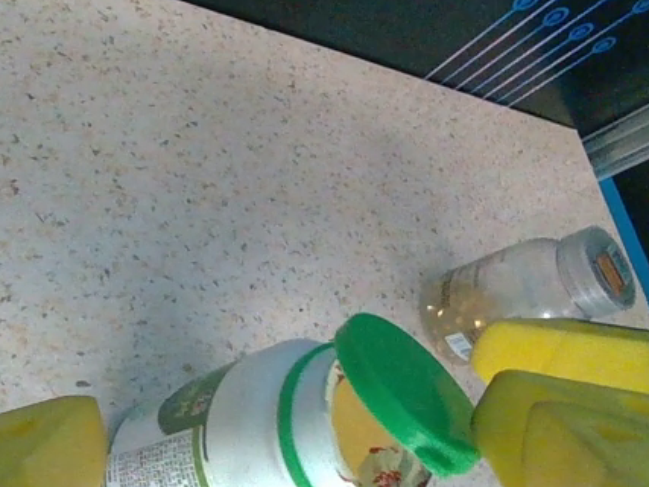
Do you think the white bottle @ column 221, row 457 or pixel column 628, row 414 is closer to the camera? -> pixel column 628, row 414
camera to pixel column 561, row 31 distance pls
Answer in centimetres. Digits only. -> 40.8
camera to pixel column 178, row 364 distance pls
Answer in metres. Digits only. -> 0.221
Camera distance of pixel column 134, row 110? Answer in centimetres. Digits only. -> 24.9
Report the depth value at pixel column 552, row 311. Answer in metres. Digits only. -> 0.274
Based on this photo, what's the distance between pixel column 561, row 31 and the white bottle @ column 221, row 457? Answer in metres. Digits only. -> 0.384
